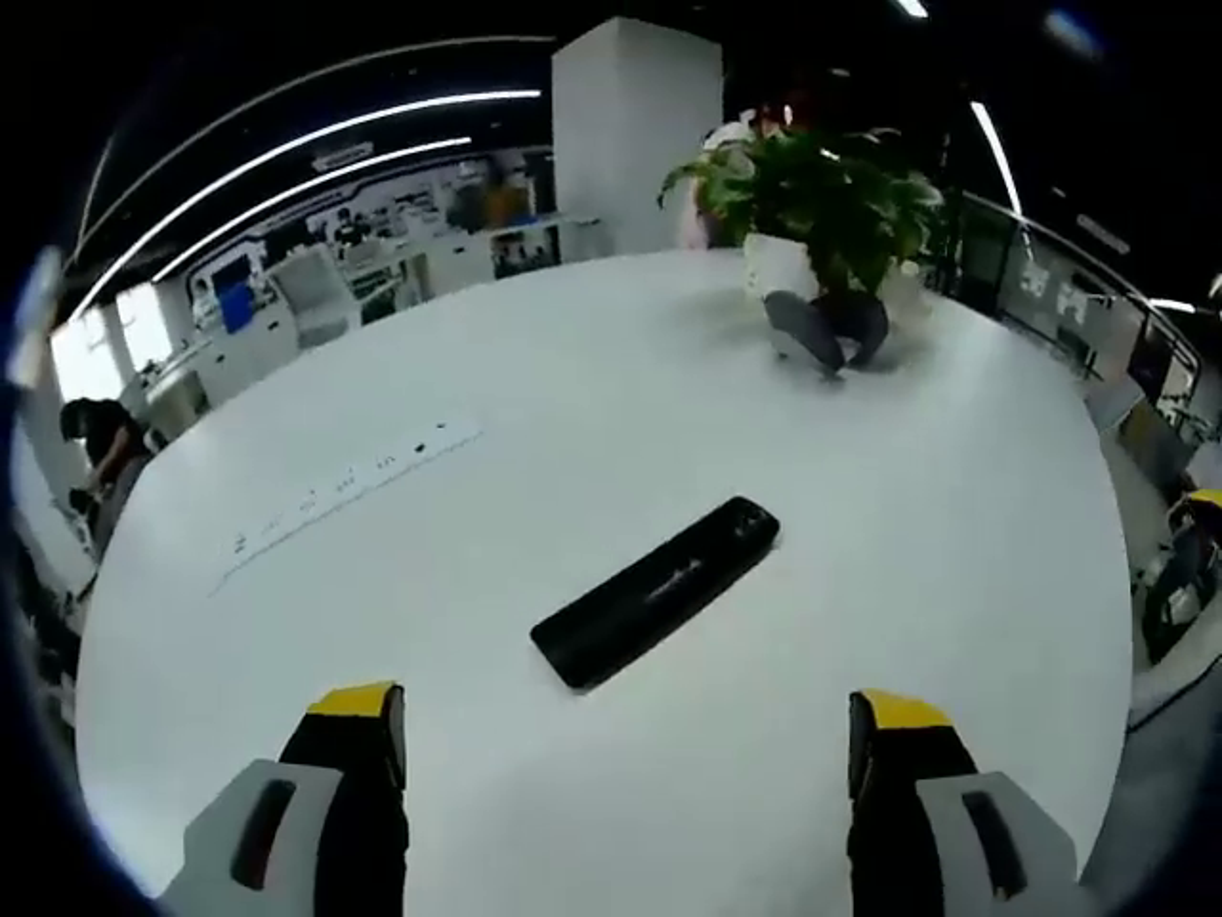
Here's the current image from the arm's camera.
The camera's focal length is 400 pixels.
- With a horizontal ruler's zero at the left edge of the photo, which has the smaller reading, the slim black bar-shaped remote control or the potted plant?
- the slim black bar-shaped remote control
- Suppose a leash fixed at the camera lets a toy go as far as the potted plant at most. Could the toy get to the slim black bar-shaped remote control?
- yes
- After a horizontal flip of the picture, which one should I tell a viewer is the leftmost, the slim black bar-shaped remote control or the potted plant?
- the potted plant
